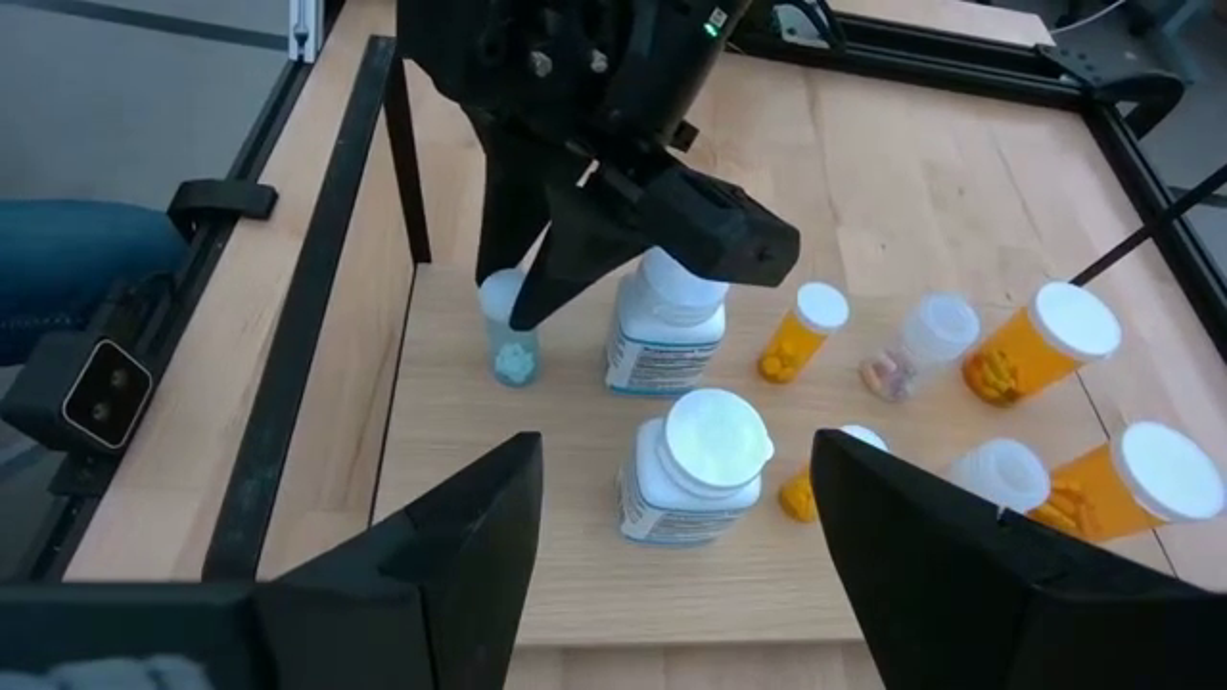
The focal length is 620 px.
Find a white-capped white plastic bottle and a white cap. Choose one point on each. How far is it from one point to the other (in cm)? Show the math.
White-capped white plastic bottle: pixel (940, 332), depth ≈ 30.1 cm
White cap: pixel (1076, 322), depth ≈ 31.1 cm
Gap in the image plane ≈ 7.5 cm
Depth gap = 31.1 - 30.1 = 1.0 cm
Total distance = √(gap in the image plane² + depth gap²) = √(7.5² + 1.0²) = 7.6 cm
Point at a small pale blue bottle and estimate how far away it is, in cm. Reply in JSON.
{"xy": [512, 347], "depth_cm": 29.3}
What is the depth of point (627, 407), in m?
0.320
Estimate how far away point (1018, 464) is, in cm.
26.7
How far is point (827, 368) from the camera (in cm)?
35.4
